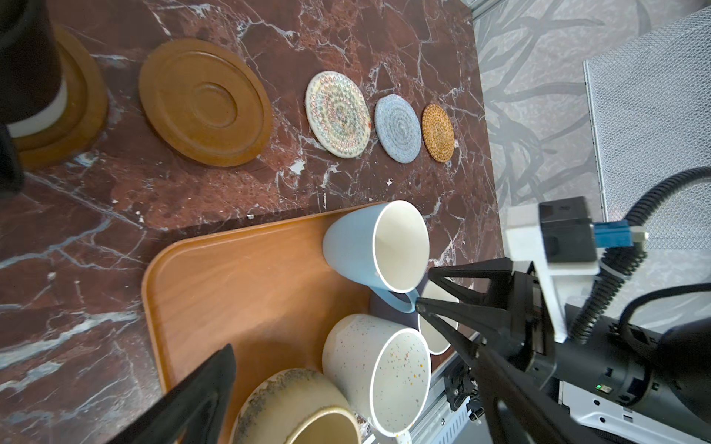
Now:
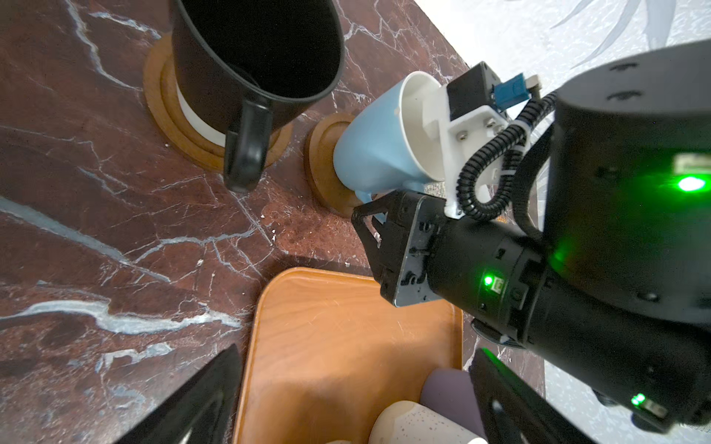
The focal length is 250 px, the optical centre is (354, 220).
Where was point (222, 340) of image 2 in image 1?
[121, 335]
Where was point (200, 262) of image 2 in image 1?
[52, 275]
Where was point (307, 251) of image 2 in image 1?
[192, 219]
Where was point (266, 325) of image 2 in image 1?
[167, 305]
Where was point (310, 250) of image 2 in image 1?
[196, 217]
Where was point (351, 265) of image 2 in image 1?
[256, 215]
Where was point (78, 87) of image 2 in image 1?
out of view
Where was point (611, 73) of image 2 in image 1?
moved
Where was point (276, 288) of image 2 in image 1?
[164, 269]
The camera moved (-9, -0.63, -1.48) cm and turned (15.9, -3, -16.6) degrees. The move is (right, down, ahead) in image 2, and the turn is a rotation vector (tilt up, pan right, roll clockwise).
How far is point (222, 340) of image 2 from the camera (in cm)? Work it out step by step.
Same point in image 1: (121, 335)
Lens distortion: small, but non-square pixels can throw off triangulation
Depth ≈ 19.2 cm
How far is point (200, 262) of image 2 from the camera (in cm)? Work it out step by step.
Same point in image 1: (52, 275)
Lens distortion: small
Without the rotation = (52, 275) rotated by (-15.9, 3, 16.6) degrees = (56, 257)
Disparity in x = 56 − 200 = -144 px
Pixels from centre = 56 − 354 = -298 px
Depth = (focal length × move right − pixels from centre × move ahead) ÷ disparity = (250 × (-9) − (-298) × (-1.48)) ÷ (-144) = (-2250 − 441.04) ÷ (-144) = -2691.04 ÷ (-144) = 18.7 cm
